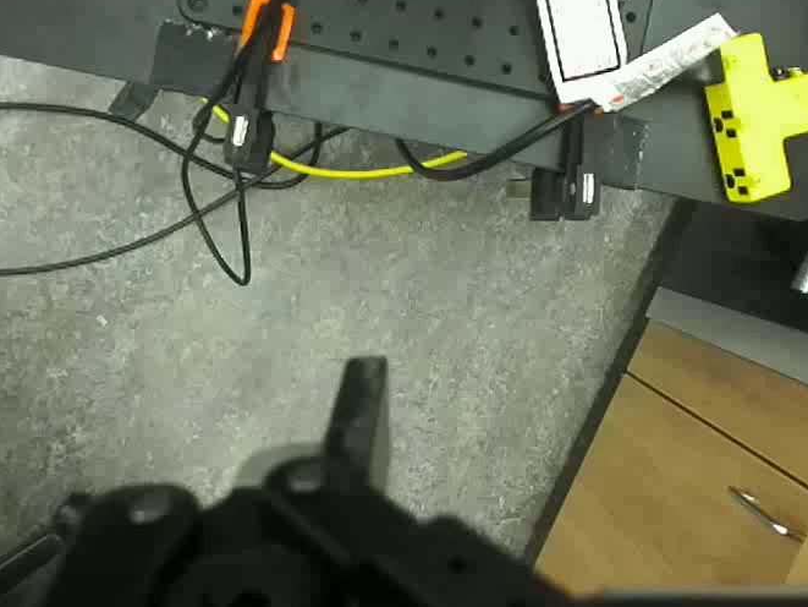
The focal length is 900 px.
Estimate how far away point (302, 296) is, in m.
1.372
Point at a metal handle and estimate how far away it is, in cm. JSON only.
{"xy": [743, 498], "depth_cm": 86.1}
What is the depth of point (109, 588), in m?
0.094
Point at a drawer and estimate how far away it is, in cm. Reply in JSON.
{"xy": [650, 531], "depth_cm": 103.1}
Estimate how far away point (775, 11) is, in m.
0.630
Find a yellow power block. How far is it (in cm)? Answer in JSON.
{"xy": [765, 109], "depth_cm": 59.8}
